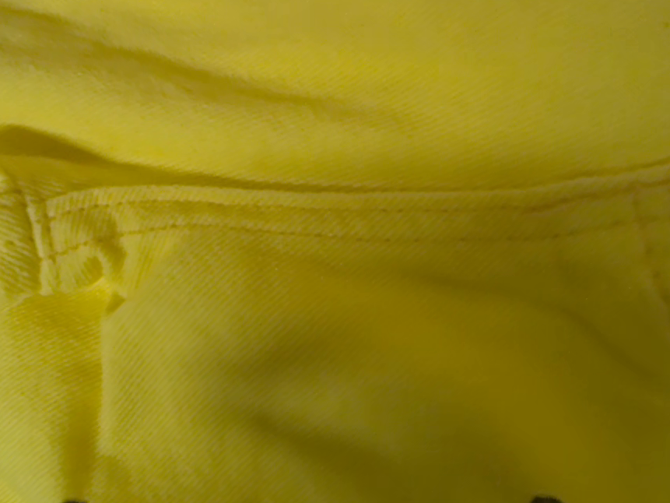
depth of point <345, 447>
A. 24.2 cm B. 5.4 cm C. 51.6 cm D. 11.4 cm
D

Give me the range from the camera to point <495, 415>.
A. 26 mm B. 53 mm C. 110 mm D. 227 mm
C

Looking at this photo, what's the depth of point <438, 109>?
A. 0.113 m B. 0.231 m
A

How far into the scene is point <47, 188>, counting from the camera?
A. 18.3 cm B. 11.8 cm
B

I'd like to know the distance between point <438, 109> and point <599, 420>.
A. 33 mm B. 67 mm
B

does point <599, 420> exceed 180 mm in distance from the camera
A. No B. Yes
A

